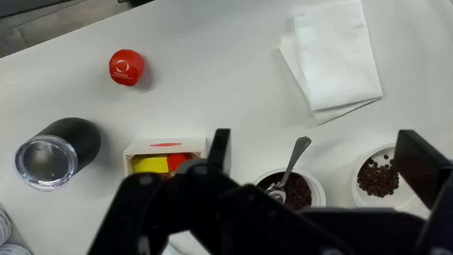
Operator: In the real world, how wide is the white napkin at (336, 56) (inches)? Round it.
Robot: 6 inches
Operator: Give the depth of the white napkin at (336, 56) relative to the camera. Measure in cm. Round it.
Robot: 55 centimeters
